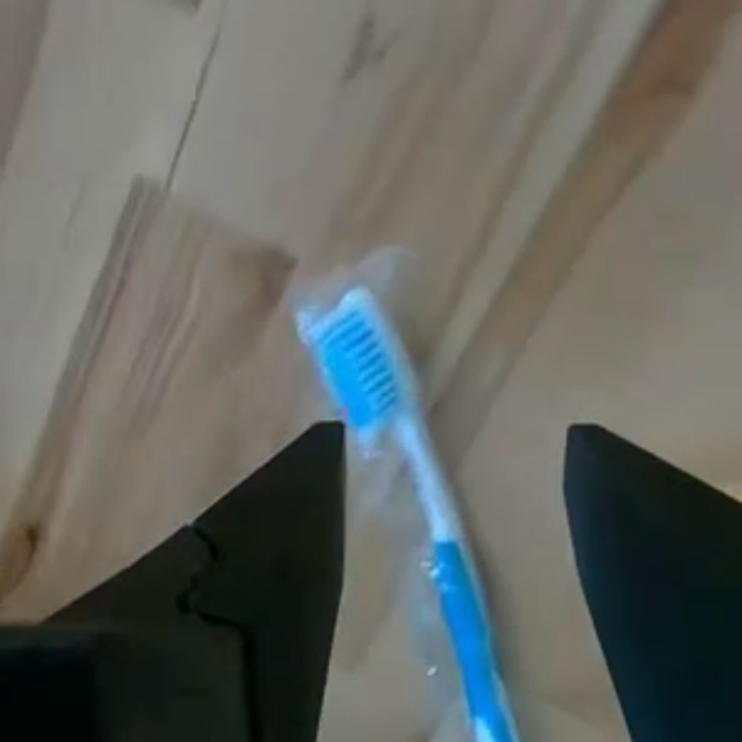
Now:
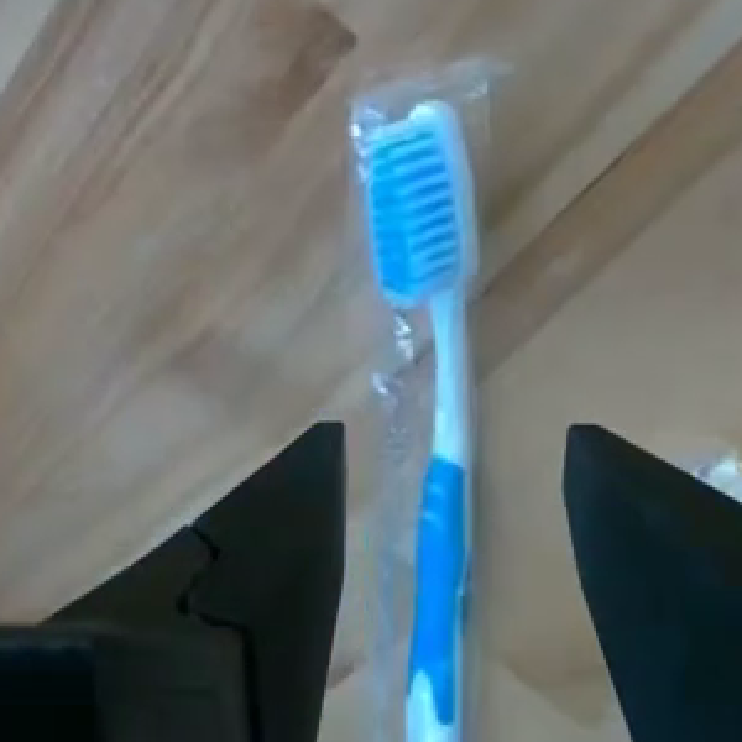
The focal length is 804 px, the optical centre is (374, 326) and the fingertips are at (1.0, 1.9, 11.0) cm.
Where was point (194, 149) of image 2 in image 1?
[204, 367]
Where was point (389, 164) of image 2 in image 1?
[335, 339]
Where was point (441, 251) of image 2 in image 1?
[387, 389]
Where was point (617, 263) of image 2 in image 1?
[520, 365]
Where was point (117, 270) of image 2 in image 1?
[172, 464]
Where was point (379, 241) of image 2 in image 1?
[342, 393]
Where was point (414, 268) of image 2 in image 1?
[371, 405]
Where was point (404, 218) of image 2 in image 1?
[355, 373]
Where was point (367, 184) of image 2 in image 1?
[323, 356]
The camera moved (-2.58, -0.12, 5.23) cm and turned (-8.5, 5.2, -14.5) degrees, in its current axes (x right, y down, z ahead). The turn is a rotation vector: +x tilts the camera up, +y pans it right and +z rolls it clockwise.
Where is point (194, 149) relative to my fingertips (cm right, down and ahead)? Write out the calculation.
Match in image 1: (204, 367)
Lens distortion: small
Without the rotation = (204, 367) rotated by (8.5, -5.2, 14.5) degrees = (135, 193)
Disparity in x = 135 - 194 = -59 px
Pixels from centre = 135 - 374 = -239 px
Depth = (focal length * move right - pixels from centre * move ahead) / disparity = (804 * (-2.58) - (-239) * 5.23) / (-59) = (-2074.32 - (-1249.97)) / (-59) = -824.35 / (-59) = 14.0 cm
Right of the camera = (x - centre x) * depth / focal length = (194 - 374) * 14.0 / 804 = -3.1 cm
Down from the camera = (y - centre y) * depth / focal length = (149 - 326) * 14.0 / 804 = -3.1 cm
From the fingertips = (right, down, depth) - fingertips = (-3.1, -3.1, 14.0) - (1.0, 1.9, 11.0) = (-4.1, -5.0, 3.0) cm
Is that point where the fingertips would close? no
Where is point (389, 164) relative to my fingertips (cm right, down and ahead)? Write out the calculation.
Match in image 1: (335, 339)
Lens distortion: small
Without the rotation = (335, 339) rotated by (8.5, -5.2, 14.5) degrees = (274, 200)
Disparity in x = 274 - 389 = -115 px
Pixels from centre = 274 - 374 = -100 px
Depth = (focal length * move right - pixels from centre * move ahead) / disparity = (804 * (-2.58) - (-100) * 5.23) / (-115) = (-2074.32 - (-523)) / (-115) = -1551.32 / (-115) = 13.5 cm
Right of the camera = (x - centre x) * depth / focal length = (389 - 374) * 13.5 / 804 = 0.3 cm
Down from the camera = (y - centre y) * depth / focal length = (164 - 326) * 13.5 / 804 = -2.7 cm
From the fingertips = (right, down, depth) - fingertips = (0.3, -2.7, 13.5) - (1.0, 1.9, 11.0) = (-0.7, -4.6, 2.5) cm
Is that point where the fingertips would close? no
